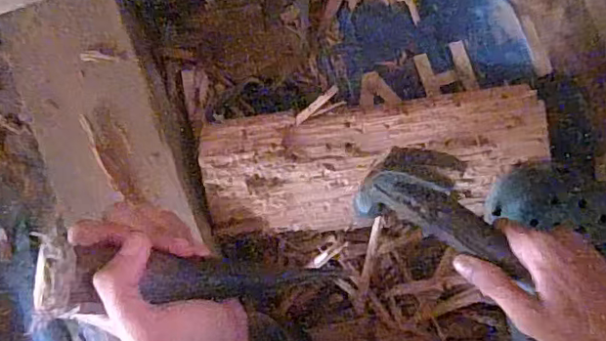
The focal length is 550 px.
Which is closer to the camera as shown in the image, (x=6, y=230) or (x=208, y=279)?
(x=208, y=279)

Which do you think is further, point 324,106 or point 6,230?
point 6,230

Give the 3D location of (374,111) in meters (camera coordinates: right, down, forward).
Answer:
(0.063, -0.052, 0.486)

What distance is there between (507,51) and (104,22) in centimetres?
36.7

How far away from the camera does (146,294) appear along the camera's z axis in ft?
0.931

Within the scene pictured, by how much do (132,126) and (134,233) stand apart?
8.33 inches

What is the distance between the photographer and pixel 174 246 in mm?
309

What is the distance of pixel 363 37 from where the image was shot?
1.758ft

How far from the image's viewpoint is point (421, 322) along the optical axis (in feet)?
1.647

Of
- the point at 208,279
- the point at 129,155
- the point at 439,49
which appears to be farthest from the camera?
the point at 439,49

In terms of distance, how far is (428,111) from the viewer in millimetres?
475

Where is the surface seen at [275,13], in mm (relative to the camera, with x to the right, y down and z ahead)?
(-27, -153, 532)

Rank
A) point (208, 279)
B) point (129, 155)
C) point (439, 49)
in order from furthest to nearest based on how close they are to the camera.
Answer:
1. point (439, 49)
2. point (129, 155)
3. point (208, 279)

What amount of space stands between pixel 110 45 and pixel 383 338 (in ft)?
1.169

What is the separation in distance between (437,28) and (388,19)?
47 millimetres

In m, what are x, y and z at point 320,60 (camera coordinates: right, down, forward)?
(0.017, -0.107, 0.535)

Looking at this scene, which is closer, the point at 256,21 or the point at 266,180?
the point at 266,180

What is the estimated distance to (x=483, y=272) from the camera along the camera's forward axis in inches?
14.97

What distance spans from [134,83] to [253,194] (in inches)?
5.68

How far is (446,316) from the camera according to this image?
1.634ft

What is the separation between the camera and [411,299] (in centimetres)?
51.0

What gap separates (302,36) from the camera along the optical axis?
0.535 meters

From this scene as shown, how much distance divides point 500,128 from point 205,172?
0.254 meters
